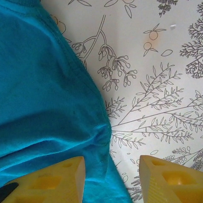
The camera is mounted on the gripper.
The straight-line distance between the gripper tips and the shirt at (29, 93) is 8.9 centimeters.
